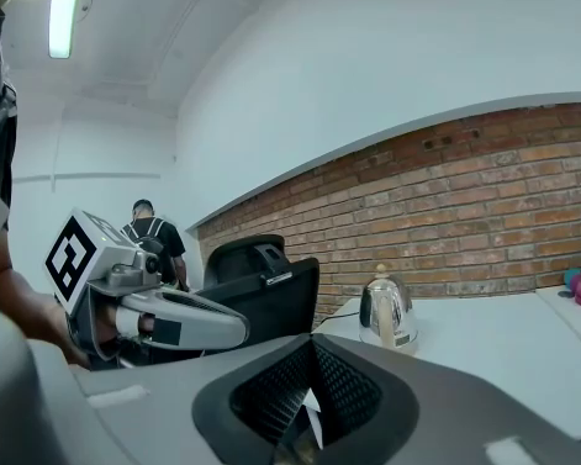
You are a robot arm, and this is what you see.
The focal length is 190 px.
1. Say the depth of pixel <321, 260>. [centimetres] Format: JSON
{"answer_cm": 98.7}
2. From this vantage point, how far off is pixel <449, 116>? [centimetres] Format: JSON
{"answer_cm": 46.6}
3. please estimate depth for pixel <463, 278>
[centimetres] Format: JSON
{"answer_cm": 52.9}
